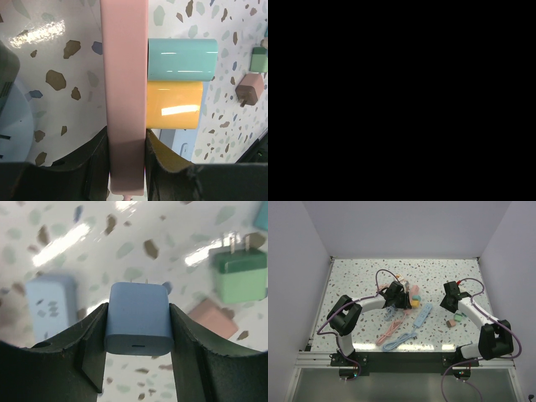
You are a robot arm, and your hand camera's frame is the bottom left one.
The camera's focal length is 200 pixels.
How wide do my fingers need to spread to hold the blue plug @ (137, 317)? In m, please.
0.039 m
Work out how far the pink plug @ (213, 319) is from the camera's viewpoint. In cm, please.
19.2 cm
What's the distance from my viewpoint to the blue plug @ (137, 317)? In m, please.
0.121 m
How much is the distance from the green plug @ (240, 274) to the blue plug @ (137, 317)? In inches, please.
4.2 in
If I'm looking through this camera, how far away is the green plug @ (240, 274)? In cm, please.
17.2 cm
